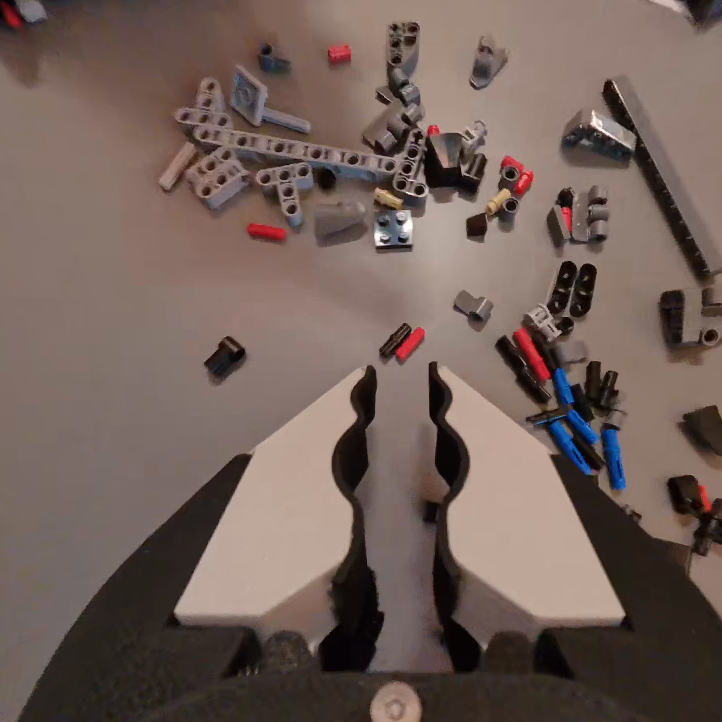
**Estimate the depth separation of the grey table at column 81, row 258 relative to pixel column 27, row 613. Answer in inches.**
around 1.5 inches

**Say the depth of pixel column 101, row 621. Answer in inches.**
around 2.4 inches

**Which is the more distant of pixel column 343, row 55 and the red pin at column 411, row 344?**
pixel column 343, row 55

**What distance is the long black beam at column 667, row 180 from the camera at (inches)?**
around 7.4 inches

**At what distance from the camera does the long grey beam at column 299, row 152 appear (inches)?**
around 7.9 inches

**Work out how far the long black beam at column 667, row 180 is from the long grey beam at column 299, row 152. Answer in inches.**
around 6.3 inches

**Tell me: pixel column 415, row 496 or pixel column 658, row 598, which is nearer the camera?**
pixel column 658, row 598

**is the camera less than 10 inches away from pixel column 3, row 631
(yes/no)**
yes

